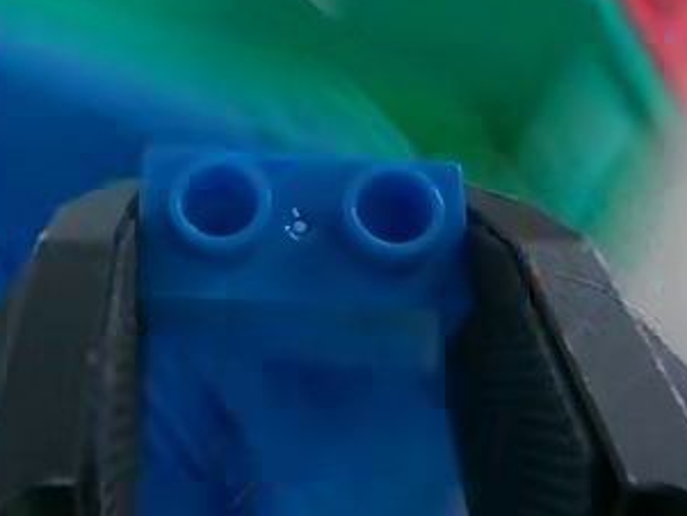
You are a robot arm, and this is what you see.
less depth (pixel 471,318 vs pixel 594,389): Pixel 594,389
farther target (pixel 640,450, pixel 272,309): Pixel 272,309
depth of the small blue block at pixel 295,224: 9.0 centimetres
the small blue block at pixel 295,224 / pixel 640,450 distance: 3.8 centimetres
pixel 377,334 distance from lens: 9.2 centimetres
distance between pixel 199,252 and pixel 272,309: 0.9 centimetres
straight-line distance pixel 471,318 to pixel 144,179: 3.5 centimetres
